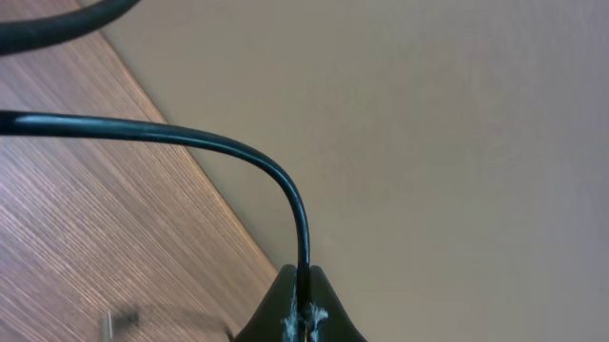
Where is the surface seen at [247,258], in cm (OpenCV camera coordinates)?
(-8.1, 12.3, 43.5)

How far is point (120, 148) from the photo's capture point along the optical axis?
0.35 m

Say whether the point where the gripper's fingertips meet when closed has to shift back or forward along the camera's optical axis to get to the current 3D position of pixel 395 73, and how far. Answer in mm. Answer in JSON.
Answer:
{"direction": "forward", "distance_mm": 180}

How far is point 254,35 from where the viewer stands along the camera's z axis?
312 mm

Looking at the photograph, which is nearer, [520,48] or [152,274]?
[520,48]

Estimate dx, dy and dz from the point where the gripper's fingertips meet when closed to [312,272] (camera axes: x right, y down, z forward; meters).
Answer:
(0.003, -0.006, -0.009)

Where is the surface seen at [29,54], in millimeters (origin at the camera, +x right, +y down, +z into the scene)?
(-283, -121, 314)

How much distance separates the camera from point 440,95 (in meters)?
0.27

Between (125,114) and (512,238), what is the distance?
0.45 m

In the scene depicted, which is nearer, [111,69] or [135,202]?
[135,202]

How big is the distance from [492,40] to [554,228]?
18.5 cm

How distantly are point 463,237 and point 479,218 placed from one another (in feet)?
0.10

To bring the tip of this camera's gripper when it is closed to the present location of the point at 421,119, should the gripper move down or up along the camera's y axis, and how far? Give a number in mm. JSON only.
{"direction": "up", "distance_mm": 83}

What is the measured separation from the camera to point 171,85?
38.9cm

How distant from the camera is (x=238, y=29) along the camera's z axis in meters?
0.32

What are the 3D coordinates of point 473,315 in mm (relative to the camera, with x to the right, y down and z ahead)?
(206, 176, 374)

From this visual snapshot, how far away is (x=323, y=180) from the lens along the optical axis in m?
0.37

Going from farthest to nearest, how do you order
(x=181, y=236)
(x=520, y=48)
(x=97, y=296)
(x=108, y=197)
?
(x=181, y=236) → (x=108, y=197) → (x=97, y=296) → (x=520, y=48)

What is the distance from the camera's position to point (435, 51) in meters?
0.25

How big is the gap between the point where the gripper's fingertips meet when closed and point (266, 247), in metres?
0.38

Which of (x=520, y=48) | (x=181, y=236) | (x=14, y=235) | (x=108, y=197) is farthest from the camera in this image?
(x=181, y=236)

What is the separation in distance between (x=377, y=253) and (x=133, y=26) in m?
0.41

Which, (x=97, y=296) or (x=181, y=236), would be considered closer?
(x=97, y=296)

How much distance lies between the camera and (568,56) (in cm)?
22.1

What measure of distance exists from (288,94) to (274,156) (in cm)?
8.3

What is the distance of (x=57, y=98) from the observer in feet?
1.05

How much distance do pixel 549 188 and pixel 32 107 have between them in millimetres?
493
